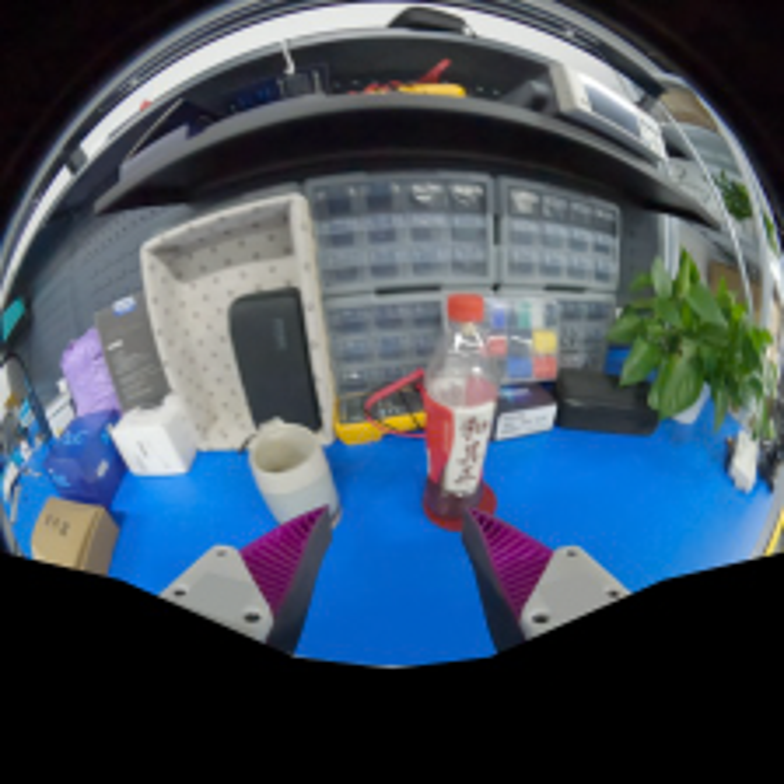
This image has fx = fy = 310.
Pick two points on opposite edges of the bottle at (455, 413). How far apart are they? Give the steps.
Real span ~ 5.1 cm
Endpoints: (428, 413), (491, 413)
Span in the image = 491 - 428 = 63 px
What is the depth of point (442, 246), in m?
0.413
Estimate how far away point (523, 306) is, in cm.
42.3
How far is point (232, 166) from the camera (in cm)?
33.1
